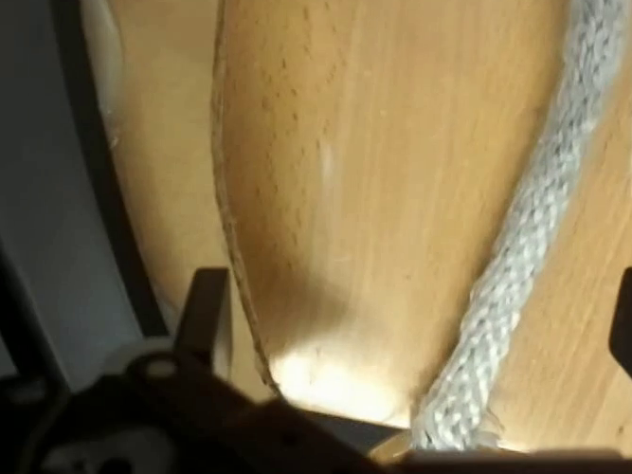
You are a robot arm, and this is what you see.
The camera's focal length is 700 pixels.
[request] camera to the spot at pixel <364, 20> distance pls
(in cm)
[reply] 23.1
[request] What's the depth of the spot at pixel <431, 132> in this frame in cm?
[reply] 24.2
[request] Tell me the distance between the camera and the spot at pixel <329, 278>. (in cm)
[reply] 26.3
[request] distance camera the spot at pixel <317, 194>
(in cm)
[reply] 25.2
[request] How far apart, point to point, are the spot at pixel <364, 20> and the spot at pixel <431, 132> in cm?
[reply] 4.4
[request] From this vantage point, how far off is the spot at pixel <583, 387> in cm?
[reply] 27.4
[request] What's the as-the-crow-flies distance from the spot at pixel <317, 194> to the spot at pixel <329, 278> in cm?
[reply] 3.3
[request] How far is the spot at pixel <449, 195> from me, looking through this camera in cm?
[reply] 25.0
